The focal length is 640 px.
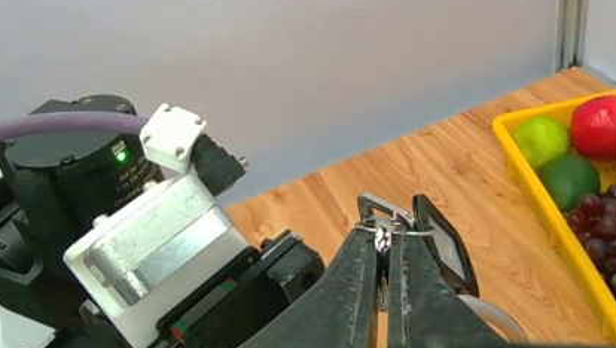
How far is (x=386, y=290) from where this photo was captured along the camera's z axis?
4.27 inches

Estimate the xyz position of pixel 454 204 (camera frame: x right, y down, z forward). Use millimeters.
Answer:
(179, 37, 762)

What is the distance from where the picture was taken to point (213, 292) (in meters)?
0.233

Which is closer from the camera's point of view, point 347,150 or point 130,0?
point 130,0

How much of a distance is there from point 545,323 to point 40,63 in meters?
0.597

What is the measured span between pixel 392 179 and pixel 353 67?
16.3 centimetres

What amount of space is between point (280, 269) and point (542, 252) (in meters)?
0.503

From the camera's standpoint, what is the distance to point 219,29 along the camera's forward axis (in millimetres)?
772

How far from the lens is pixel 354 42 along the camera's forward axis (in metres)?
0.844

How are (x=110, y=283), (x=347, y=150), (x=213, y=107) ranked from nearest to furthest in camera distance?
(x=110, y=283) → (x=213, y=107) → (x=347, y=150)

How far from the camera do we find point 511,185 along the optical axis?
767 mm

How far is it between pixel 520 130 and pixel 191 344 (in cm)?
61.5

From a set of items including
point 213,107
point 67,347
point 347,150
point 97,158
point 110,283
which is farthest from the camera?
point 347,150

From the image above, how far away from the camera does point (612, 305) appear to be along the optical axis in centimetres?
53.3

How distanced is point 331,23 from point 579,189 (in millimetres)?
371

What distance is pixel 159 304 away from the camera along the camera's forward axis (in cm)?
22.1

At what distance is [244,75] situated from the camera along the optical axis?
2.674 ft

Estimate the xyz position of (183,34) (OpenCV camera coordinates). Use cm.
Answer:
(-14.2, -16.2, 76.2)

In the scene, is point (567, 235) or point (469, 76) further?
point (469, 76)

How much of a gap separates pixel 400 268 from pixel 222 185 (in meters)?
0.128

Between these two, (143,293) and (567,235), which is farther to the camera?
(567,235)

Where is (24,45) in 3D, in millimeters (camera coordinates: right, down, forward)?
(-297, -137, 710)

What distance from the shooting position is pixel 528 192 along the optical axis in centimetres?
69.2
